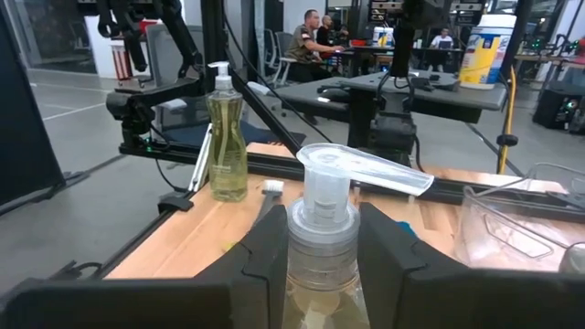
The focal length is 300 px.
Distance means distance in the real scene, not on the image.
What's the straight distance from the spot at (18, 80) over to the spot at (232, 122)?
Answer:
201.4 cm.
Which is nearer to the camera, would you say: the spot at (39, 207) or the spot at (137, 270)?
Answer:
The spot at (137, 270).
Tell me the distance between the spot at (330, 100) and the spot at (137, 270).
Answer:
83.3 cm.
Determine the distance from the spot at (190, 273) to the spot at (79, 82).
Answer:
611.2 cm.
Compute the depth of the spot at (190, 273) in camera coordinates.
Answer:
39.5 cm.
